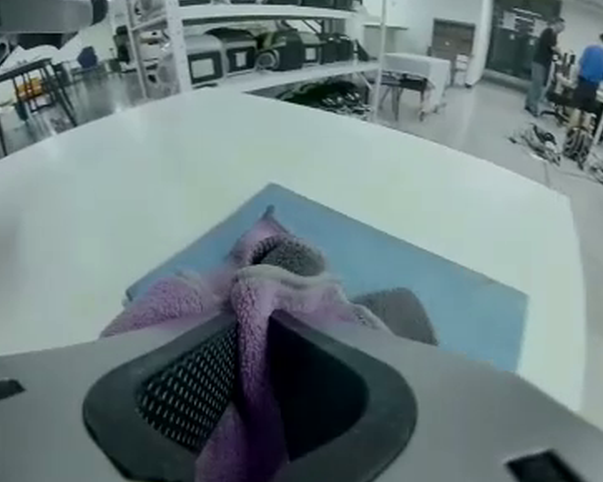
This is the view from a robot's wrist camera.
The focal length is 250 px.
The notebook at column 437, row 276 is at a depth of 16.5 centimeters.
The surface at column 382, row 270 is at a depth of 16.9 centimeters.
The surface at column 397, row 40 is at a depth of 420.1 centimeters.
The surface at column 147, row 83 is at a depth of 110.9 centimeters.
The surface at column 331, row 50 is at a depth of 171.9 centimeters.
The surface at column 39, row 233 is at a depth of 17.5 centimeters.
